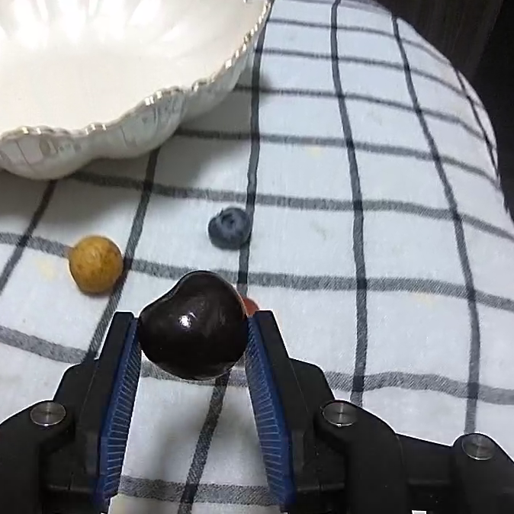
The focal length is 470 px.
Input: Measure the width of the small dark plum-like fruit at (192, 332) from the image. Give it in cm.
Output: 2.8
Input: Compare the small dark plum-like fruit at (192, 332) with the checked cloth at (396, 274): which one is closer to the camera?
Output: small dark plum-like fruit
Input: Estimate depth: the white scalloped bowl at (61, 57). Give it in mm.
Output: 350
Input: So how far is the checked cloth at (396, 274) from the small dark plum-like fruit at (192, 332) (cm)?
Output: 15.5
